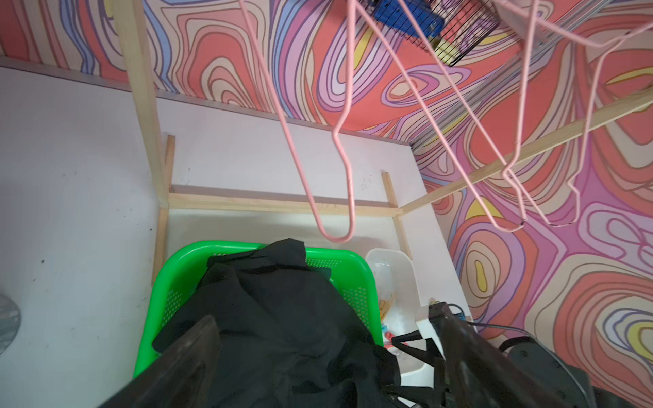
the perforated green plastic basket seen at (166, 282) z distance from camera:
30.9 cm
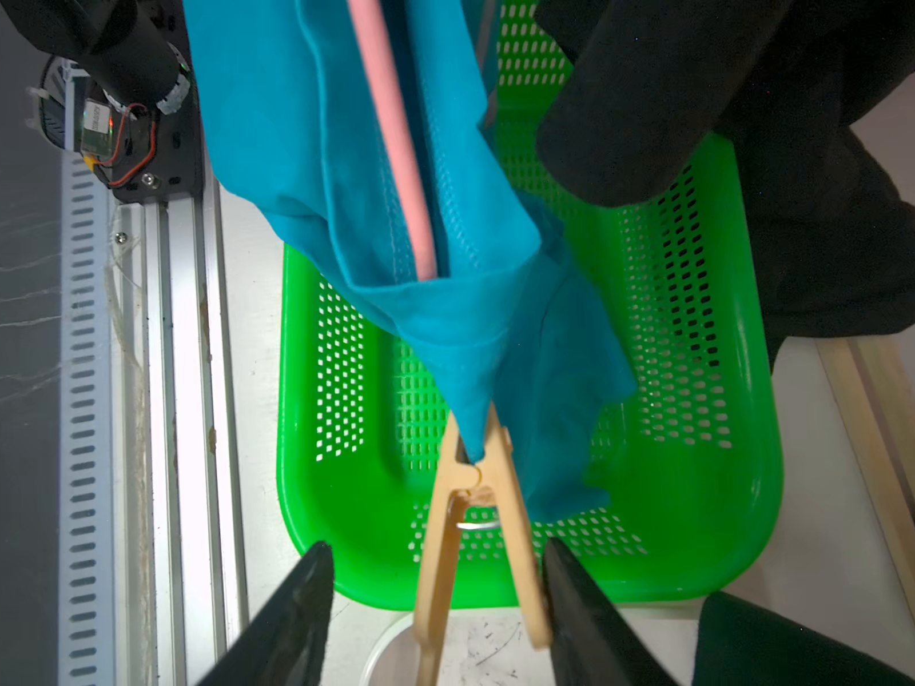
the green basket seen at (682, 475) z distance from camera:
24.4 cm
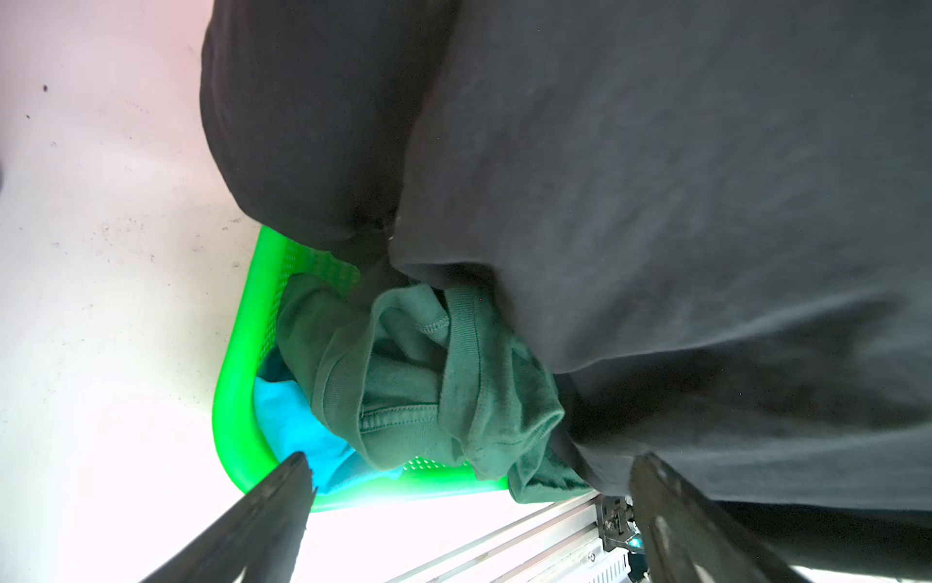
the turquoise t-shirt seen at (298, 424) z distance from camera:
20.6 cm
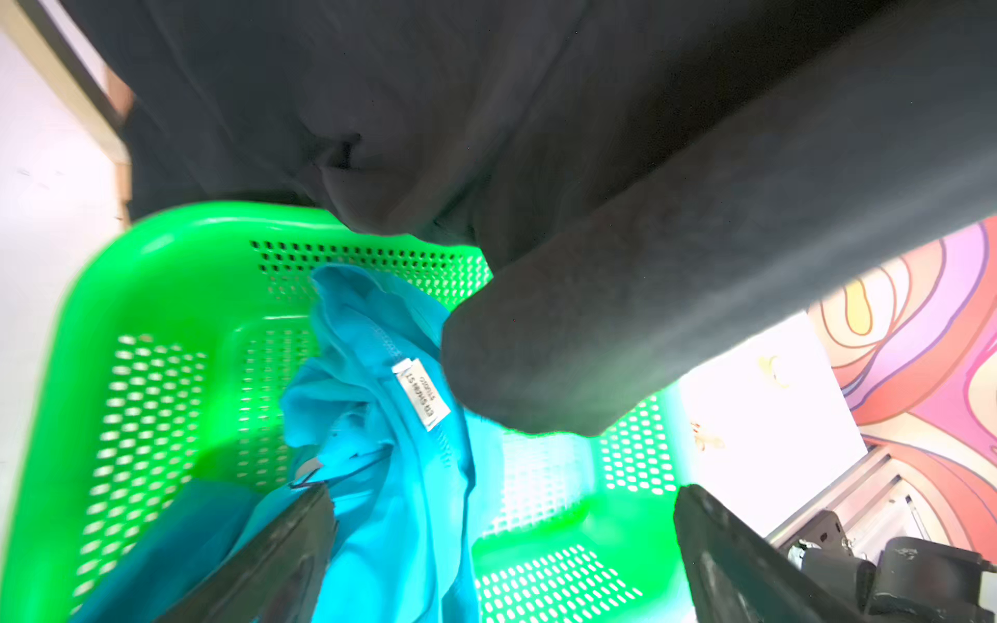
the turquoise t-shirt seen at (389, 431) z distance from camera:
18.7 cm
